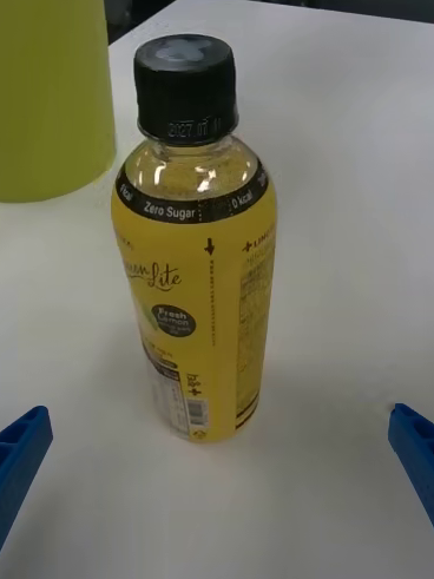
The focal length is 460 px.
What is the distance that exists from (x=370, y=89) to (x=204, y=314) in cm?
50.9

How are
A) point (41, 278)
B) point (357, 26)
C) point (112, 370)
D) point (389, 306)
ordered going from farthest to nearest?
point (357, 26)
point (41, 278)
point (389, 306)
point (112, 370)

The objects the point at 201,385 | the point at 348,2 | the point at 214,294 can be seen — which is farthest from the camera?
the point at 348,2

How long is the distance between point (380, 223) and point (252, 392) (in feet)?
0.734

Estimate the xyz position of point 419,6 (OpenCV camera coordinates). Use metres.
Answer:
(1.204, -1.687, 2.710)

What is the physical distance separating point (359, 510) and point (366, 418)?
0.178ft

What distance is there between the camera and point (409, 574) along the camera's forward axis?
8.79 inches

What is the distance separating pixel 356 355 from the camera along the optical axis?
12.13 inches

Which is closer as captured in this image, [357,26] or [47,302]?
[47,302]

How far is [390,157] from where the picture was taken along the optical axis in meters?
0.466

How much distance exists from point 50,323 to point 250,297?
7.86 inches

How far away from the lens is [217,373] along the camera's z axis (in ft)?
0.689

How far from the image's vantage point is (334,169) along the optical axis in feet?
1.489

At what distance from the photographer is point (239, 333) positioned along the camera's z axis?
0.194 meters

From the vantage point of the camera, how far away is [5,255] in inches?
14.87

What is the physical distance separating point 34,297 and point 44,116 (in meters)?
0.146

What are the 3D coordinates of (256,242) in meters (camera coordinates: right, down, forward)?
(0.014, -0.016, 0.161)

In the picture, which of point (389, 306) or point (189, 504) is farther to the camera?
point (389, 306)

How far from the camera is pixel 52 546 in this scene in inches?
9.22

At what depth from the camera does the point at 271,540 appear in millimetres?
234

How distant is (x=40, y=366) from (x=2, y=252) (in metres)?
0.123

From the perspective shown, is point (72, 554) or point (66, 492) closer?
point (72, 554)

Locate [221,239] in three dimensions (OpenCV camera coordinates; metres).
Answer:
(0.001, -0.016, 0.152)
